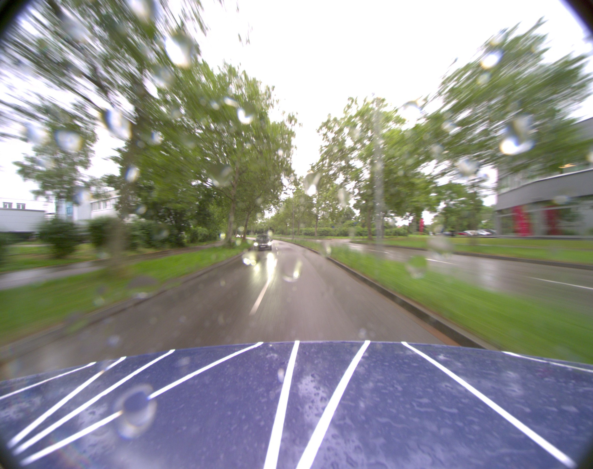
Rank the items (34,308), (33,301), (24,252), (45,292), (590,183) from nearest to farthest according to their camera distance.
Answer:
(34,308), (33,301), (45,292), (24,252), (590,183)

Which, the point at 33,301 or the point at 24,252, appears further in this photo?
the point at 24,252

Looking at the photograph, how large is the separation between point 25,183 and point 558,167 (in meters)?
44.2

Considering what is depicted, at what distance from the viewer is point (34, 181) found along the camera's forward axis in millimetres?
21505

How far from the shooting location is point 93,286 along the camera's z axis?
627cm

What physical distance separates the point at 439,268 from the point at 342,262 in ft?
14.0

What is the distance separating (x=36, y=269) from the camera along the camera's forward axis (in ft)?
32.1

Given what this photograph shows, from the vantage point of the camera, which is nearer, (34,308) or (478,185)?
(34,308)

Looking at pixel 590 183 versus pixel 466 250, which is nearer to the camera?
pixel 466 250

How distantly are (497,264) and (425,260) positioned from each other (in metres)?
3.05

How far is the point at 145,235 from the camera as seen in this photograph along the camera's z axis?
19085 mm

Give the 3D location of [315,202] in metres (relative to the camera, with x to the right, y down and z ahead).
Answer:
(4.81, -9.25, 56.37)

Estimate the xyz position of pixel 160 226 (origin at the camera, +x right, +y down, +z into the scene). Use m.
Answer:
(-14.33, -1.08, 21.67)

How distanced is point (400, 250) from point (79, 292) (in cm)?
1960

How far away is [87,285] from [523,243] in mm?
26545

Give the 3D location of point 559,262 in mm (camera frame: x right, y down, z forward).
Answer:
(10403, 1029, 8263)

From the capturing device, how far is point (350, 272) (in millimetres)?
8141

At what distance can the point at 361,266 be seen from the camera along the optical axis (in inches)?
302

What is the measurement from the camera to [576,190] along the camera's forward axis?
15.0m

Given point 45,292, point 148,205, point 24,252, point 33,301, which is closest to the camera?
point 33,301

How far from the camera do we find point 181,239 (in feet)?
84.3

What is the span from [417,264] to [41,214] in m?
40.4

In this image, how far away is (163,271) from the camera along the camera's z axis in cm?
907
